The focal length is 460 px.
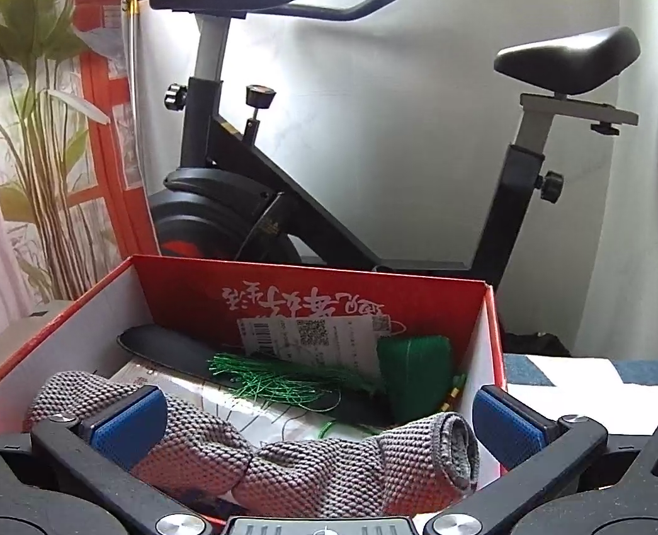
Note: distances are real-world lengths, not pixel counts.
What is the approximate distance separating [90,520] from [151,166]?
1269 mm

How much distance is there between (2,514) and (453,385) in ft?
1.02

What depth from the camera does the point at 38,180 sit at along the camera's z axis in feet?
1.82

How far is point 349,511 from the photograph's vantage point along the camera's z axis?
0.728ft

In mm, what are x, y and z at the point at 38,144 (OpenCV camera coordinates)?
(-396, -170, 540)

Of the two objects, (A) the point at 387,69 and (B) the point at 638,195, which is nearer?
(B) the point at 638,195

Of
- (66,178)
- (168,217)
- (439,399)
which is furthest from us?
(168,217)

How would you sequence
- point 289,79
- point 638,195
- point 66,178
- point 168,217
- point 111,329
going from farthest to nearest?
point 289,79 → point 168,217 → point 638,195 → point 66,178 → point 111,329

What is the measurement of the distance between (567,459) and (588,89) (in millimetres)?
669

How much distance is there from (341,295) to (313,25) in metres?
0.84

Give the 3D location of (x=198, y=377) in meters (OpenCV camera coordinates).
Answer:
(-0.093, 0.078, 0.320)

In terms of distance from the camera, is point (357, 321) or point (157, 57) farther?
point (157, 57)

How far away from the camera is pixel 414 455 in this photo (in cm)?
21.6

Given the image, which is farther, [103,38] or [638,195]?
[638,195]

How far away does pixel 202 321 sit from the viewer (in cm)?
40.3

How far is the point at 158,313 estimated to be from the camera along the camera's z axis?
41.3cm

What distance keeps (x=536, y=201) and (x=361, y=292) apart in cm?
81.2

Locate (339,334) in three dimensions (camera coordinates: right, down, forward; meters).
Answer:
(0.009, 0.054, 0.375)

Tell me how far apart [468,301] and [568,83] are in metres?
0.47

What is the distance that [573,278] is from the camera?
3.463 ft

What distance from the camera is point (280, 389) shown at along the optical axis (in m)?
0.32

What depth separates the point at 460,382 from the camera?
32.3cm

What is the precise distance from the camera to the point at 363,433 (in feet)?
1.01
